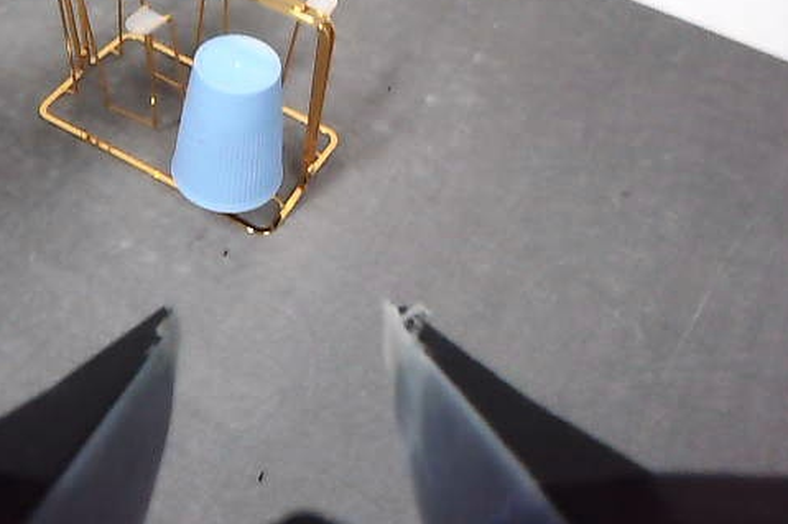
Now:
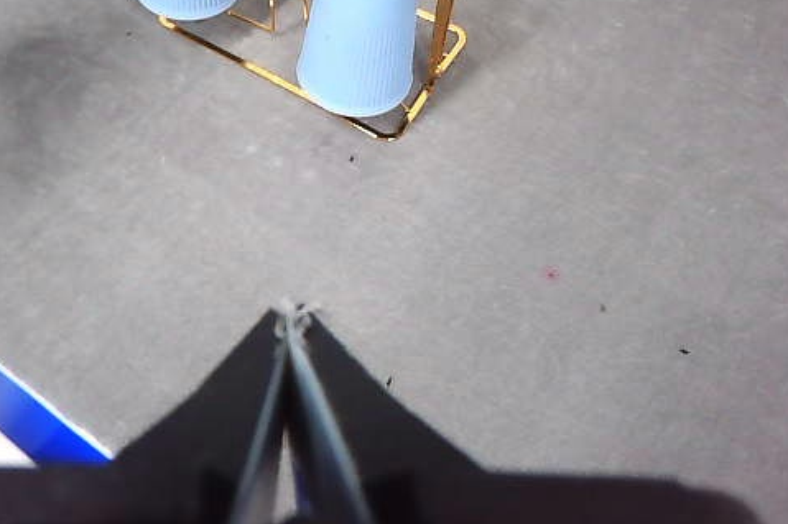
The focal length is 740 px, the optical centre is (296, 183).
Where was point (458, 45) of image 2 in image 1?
[330, 145]
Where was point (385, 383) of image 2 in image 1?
[257, 478]
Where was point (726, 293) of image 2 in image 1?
[569, 374]
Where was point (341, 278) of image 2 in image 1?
[214, 372]
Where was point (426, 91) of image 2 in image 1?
[300, 188]
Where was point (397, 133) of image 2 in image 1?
[271, 227]
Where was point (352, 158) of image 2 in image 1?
[226, 252]
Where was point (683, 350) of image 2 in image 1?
hidden
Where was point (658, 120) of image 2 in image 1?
[505, 216]
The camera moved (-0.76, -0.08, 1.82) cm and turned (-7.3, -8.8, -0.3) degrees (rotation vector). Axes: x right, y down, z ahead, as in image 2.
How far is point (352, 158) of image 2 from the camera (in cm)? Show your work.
In image 1: (226, 252)
Lens distortion: small
Corrected for the turn = (226, 252) rotated by (7.3, 8.8, 0.3) degrees = (340, 157)
Disparity in x = 340 - 352 = -12 px
Pixels from centre = 340 - 296 = 44 px
Depth = (focal length * move right - pixels from centre * move ahead) / disparity = (740 * (-0.76) - 44 * 1.82) / (-12) = (-562.4 - 80.08) / (-12) = -642.48 / (-12) = 53.5 cm
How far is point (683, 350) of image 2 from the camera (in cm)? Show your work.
In image 1: hidden, so can't triangulate
Depth by eye: about 46.6 cm
